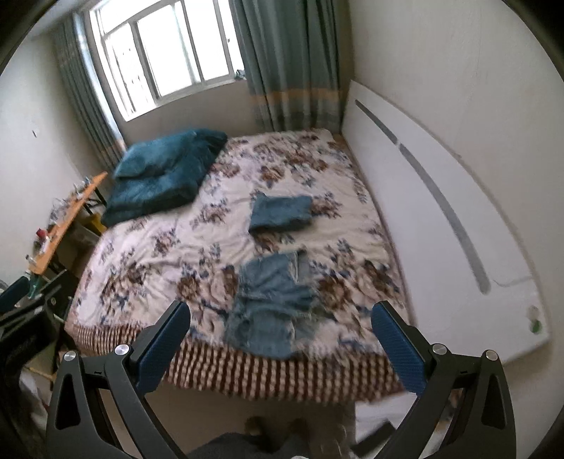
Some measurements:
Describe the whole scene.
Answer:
A bedroom is seen from above a bed with a floral cover, with some blue-grey garments lying on it and a dark teal bundle of fabric near the far end. A window with curtains is at the back, and a large white panel stands along the right side. Black gripper parts show at the lower edge of the view.
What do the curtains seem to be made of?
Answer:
They seem to be made of woven fabric.
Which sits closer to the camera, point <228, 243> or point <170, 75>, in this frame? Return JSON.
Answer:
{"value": "point <228, 243>"}
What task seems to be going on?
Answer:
Clothes seem to be getting laid out or folded on a bed.
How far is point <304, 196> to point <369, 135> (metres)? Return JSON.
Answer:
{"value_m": 0.611}
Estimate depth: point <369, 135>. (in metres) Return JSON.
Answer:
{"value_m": 1.167}
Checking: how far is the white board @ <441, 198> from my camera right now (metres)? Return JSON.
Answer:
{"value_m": 0.596}
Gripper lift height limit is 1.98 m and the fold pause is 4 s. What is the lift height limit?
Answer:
1.98 m
